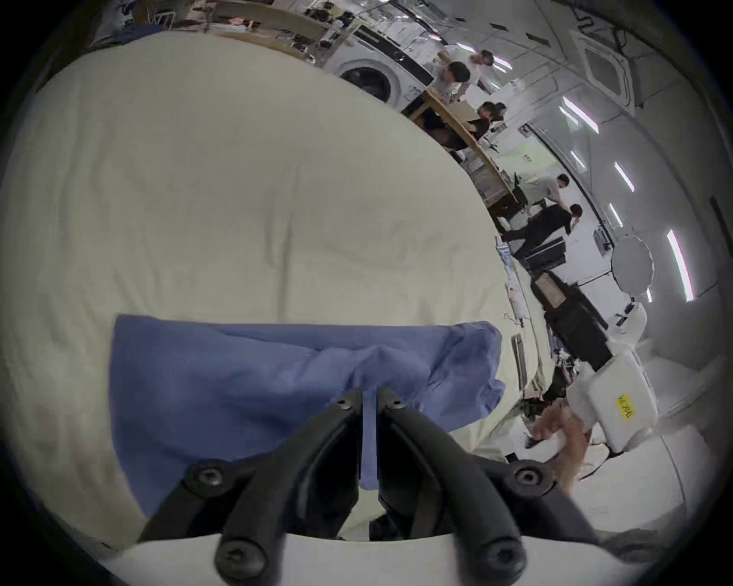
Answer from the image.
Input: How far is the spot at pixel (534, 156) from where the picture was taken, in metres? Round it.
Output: 3.30 m
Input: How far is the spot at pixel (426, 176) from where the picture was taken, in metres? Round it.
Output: 0.51 m
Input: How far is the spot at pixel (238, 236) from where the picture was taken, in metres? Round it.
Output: 0.15 m
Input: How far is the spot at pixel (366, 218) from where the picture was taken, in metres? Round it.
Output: 0.27 m
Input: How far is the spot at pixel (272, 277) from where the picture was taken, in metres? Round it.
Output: 0.16 m
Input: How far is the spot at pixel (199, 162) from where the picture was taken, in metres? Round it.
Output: 0.14 m
